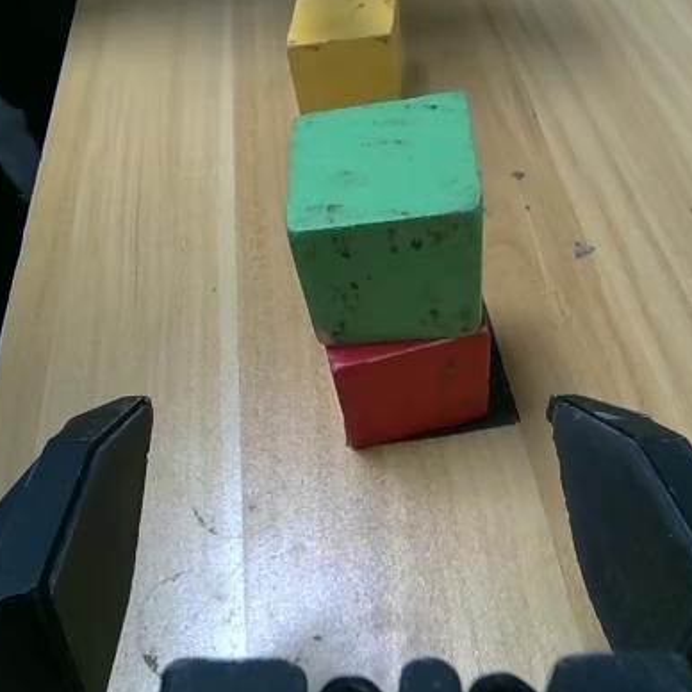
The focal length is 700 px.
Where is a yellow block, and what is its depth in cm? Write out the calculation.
Position in the image: (345, 41)
Edge pixels: (287, 54), (400, 38)
Apparent size = sqrt((400 - 287)**2 + (54 - 38)**2) = 114 px
Actual size ~ 4.2 cm
Depth = focal length * actual size / apparent size = 700 * 4.2 / 114 = 25.8 cm
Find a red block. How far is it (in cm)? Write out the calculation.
Position in the image: (412, 386)
Edge pixels: (338, 400), (490, 369)
Apparent size = sqrt((490 - 338)**2 + (400 - 369)**2) = 155 px
Actual size ~ 4.0 cm
Depth = focal length * actual size / apparent size = 700 * 4.0 / 155 = 18.1 cm
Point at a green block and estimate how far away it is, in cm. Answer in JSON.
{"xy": [386, 216], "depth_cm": 14.1}
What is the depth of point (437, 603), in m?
0.173
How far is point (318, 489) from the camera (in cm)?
19.8
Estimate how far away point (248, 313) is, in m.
0.240
